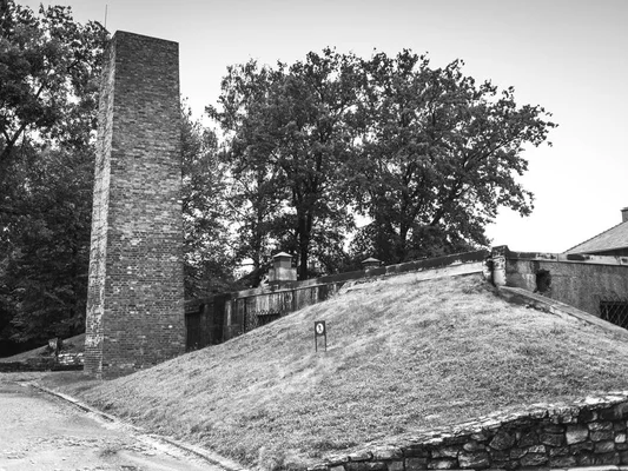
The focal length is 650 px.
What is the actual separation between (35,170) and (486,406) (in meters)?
27.3

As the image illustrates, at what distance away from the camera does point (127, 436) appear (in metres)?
10.3

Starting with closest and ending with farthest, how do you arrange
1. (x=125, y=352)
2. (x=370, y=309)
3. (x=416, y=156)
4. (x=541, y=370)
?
1. (x=541, y=370)
2. (x=370, y=309)
3. (x=125, y=352)
4. (x=416, y=156)

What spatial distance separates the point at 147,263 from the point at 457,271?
29.5 ft

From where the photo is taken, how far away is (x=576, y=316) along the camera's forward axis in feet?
34.1

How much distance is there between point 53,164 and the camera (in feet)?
106

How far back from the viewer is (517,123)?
96.8ft

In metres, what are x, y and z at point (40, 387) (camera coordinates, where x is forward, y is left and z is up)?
(17.32, 7.30, -4.07)

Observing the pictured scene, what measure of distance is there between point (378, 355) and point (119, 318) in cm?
947

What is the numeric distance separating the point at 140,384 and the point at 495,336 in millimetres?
8095

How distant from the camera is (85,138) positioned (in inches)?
1137

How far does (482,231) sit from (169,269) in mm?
16767

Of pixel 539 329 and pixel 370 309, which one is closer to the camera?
pixel 539 329

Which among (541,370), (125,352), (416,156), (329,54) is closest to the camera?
(541,370)

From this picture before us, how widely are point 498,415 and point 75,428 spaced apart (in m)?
7.41

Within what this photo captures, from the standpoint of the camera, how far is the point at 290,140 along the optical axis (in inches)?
1227

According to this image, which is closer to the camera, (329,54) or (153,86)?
(153,86)

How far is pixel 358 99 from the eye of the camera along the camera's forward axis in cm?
3218

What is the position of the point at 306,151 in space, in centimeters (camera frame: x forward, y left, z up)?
(3061, 33, 396)

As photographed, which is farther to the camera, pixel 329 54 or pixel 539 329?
pixel 329 54

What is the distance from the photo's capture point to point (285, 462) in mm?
7291

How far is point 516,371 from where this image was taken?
324 inches

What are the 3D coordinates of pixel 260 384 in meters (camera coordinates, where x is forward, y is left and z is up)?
(10.67, 0.87, -2.44)
